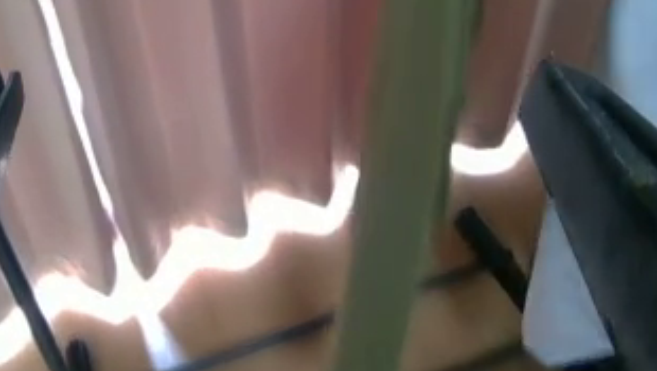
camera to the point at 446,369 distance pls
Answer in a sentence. The point at 446,369 lies at roughly 1100 millimetres from the camera.
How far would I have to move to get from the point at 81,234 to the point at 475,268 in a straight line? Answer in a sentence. The straight-line distance between the point at 81,234 and the point at 475,268 is 648 millimetres.
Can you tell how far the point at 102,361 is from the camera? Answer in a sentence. From where the picture was taken, the point at 102,361 is about 1051 millimetres away.
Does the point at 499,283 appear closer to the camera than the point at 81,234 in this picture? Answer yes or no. no
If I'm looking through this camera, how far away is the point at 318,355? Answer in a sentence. The camera is separated from the point at 318,355 by 1104 millimetres.
